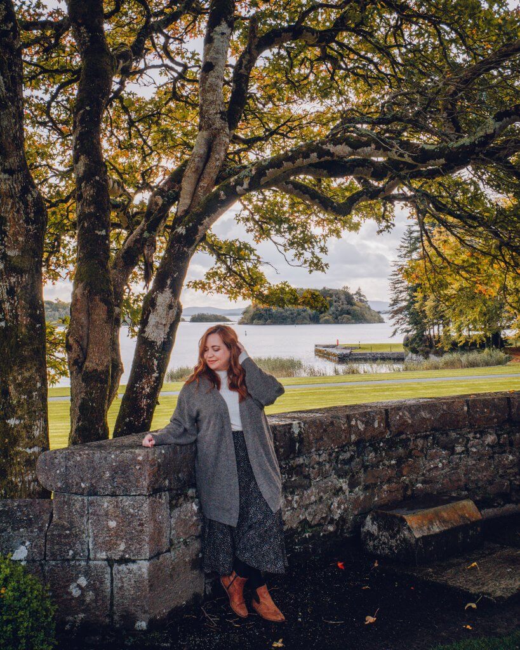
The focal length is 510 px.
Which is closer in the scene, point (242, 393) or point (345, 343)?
point (242, 393)

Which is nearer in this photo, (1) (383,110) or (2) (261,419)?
(2) (261,419)

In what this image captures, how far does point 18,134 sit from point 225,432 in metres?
2.93

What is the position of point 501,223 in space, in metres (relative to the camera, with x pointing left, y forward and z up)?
(-2.97, 6.22, 1.25)

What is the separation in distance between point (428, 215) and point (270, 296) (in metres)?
3.16

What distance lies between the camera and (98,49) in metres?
5.28

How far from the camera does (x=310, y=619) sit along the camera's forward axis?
3.40m

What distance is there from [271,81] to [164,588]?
833 cm

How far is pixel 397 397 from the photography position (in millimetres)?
13578

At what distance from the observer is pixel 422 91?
201 inches

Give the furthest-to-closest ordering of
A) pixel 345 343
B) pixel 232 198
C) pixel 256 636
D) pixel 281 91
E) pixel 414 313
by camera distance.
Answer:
pixel 345 343, pixel 414 313, pixel 281 91, pixel 232 198, pixel 256 636

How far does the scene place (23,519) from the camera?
10.8 feet

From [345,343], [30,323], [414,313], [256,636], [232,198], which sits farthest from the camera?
[345,343]

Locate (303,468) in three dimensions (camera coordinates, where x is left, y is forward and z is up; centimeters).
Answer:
(-36, 420, -119)

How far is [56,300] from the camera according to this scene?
42.7ft

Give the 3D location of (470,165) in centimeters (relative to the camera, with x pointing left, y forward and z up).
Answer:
(-224, 539, 169)

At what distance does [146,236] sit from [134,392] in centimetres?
199

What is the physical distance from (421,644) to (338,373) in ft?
78.6

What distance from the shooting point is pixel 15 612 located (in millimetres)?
2719

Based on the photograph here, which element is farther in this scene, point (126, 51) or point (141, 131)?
point (141, 131)

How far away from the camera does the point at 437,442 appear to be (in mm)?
5043

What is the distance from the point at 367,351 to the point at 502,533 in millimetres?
50267

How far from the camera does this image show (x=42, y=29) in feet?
20.0
